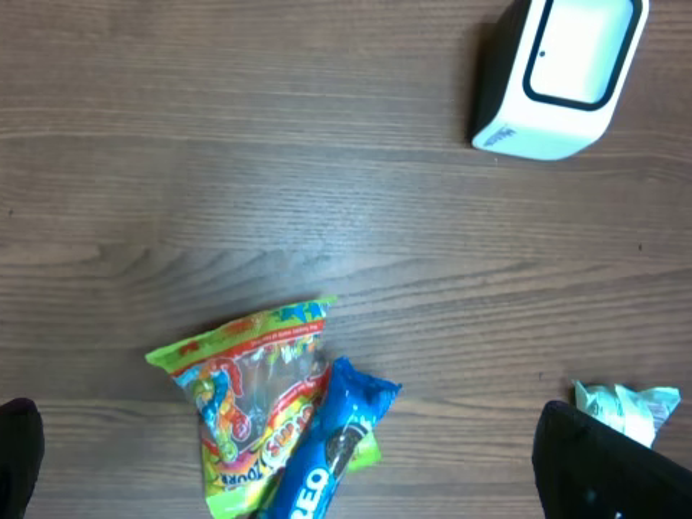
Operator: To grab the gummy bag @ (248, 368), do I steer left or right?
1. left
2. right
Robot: 1
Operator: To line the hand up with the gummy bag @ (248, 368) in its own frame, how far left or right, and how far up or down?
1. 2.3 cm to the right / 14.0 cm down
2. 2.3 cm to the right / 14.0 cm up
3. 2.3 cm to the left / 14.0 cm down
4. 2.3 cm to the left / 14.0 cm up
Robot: 3
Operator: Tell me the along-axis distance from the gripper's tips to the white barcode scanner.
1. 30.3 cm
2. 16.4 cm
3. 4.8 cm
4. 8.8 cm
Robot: 1
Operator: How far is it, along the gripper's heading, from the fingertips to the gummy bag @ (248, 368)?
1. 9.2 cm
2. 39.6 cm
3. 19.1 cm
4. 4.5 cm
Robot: 3
